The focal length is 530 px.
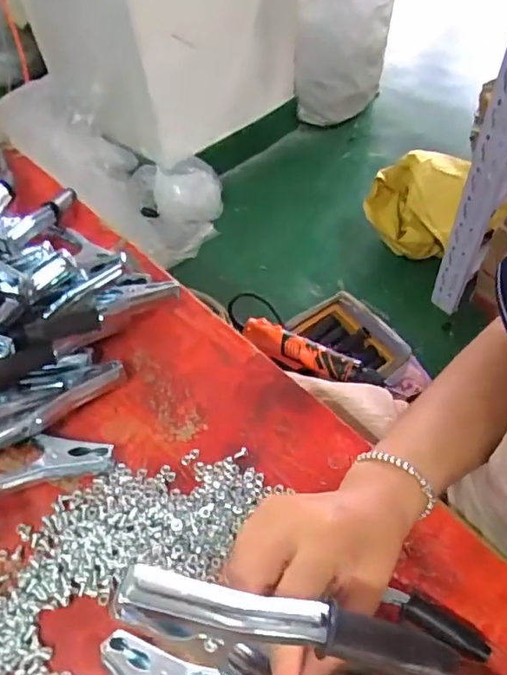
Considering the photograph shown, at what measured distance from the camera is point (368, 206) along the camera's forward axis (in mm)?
1750

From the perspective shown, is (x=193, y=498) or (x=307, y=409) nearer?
(x=193, y=498)

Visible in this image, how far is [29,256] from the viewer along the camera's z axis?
54.3 centimetres

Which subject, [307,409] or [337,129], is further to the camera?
[337,129]

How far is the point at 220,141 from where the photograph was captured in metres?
2.124

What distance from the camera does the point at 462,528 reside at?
39.2cm

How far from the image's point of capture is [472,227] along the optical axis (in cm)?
137.4

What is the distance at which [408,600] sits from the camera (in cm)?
34.5

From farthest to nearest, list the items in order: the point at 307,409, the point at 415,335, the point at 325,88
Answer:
1. the point at 325,88
2. the point at 415,335
3. the point at 307,409

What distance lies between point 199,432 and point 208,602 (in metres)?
0.252

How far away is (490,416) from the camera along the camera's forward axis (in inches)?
14.26

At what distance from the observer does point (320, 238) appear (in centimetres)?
190.7

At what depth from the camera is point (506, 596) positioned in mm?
359

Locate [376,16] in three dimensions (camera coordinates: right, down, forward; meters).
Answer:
(0.442, -1.130, 2.001)

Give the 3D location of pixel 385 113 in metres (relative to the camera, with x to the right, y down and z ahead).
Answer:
(0.560, -0.936, 2.328)

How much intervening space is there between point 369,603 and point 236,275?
5.159 ft

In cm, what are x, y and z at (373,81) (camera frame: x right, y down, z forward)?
(49.8, -103.5, 227.7)

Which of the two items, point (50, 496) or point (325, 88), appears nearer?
point (50, 496)

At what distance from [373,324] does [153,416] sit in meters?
0.487

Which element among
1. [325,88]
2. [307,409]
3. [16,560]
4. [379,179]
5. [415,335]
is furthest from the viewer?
[325,88]

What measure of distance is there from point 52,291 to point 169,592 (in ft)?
1.218

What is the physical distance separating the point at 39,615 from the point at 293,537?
0.235 m

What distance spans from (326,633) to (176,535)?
21.1cm
